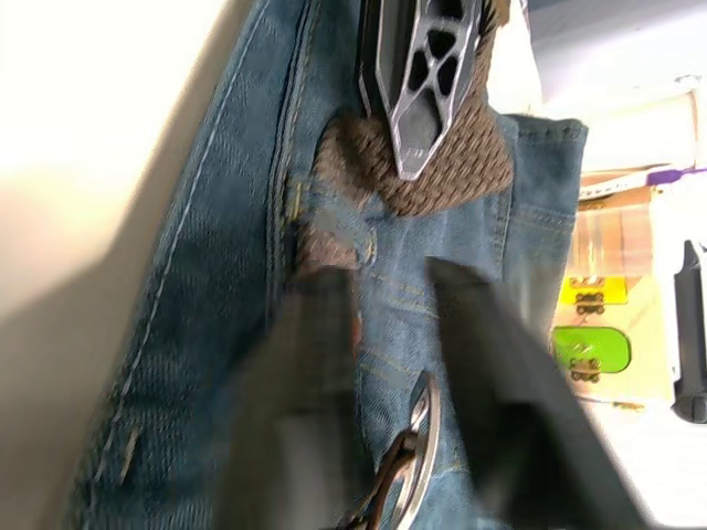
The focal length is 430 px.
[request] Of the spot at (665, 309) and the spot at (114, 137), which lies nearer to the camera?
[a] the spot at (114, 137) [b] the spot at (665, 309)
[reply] [a] the spot at (114, 137)
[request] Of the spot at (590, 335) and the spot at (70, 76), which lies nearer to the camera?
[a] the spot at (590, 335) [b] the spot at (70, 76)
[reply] [b] the spot at (70, 76)
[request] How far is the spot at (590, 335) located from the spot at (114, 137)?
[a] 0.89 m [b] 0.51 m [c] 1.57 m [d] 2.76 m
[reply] [b] 0.51 m
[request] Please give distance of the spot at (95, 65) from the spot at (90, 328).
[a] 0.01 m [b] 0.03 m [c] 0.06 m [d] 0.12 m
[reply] [c] 0.06 m
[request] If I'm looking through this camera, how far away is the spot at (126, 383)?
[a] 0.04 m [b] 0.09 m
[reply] [b] 0.09 m
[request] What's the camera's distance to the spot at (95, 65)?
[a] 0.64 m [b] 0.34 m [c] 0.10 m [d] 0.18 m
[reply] [c] 0.10 m
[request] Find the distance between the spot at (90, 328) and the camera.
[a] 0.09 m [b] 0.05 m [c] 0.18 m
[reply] [a] 0.09 m
